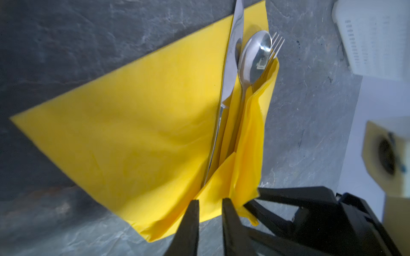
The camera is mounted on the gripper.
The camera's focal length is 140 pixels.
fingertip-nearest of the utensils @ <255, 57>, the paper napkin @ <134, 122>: the paper napkin
